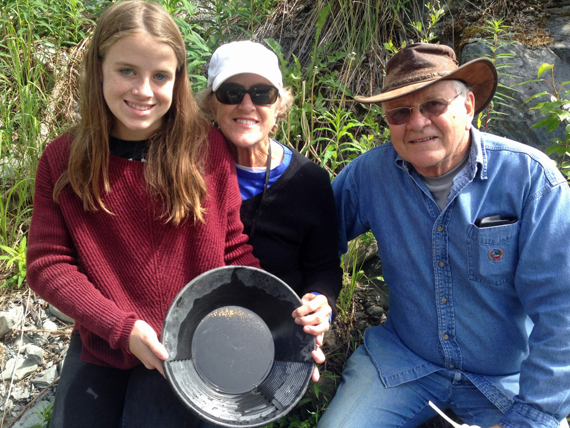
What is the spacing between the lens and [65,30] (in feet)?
11.9

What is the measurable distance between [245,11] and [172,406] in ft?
9.50

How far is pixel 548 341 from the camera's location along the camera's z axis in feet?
5.75

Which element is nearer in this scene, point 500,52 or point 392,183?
point 392,183

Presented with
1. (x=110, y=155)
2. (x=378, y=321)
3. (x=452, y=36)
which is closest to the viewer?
(x=110, y=155)

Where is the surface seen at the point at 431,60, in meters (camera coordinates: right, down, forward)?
(0.60, -0.63, 1.91)

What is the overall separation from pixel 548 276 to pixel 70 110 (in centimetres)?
332

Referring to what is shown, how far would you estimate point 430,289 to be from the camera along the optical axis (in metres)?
2.04

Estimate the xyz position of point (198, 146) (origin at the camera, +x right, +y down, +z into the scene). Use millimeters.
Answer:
(-357, -279, 1909)

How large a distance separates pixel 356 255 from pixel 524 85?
1.70 metres

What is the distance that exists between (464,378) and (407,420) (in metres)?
0.33

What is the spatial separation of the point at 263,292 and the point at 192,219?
0.41 metres

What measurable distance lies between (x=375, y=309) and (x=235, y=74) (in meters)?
1.65

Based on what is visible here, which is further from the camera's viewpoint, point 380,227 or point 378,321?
point 378,321

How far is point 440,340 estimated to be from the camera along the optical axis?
6.70 feet

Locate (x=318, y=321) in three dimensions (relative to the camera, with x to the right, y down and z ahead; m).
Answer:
(0.13, 0.41, 1.80)

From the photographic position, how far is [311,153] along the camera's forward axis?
11.0 ft

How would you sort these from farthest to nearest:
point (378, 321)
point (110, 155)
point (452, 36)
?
point (452, 36) > point (378, 321) > point (110, 155)

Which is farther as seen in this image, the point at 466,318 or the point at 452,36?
the point at 452,36

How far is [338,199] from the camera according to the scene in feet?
7.66

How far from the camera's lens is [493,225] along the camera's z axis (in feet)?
6.13

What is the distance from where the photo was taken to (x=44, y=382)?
2.56 metres

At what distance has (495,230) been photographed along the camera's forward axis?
186 centimetres
